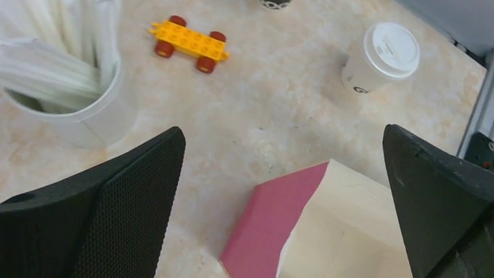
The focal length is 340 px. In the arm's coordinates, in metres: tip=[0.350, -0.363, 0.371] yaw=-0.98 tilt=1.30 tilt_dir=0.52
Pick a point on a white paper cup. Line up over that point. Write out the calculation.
White paper cup: pixel (384, 57)
Going straight down, the gripper lands at: (220, 207)
Error right in the picture ≈ 0.194 m
Error up in the picture ≈ 0.188 m
Picture right, in the arm's axes = (cos(yaw), sin(yaw)) = (cos(-0.98), sin(-0.98)) = (0.557, -0.830)
Picture up, in the arm's axes = (-sin(yaw), cos(yaw)) = (0.830, 0.557)
Move = error right * picture right + error up * picture up = 0.194 * (0.557, -0.830) + 0.188 * (0.830, 0.557) = (0.264, -0.056) m
Target = tip + move = (0.350, -0.363) + (0.264, -0.056) = (0.614, -0.419) m
Length of the move = sqrt(0.264^2 + (-0.056)^2) = 0.270 m
Lined up already (within 0.02 m)? 0.270 >= 0.02, so no
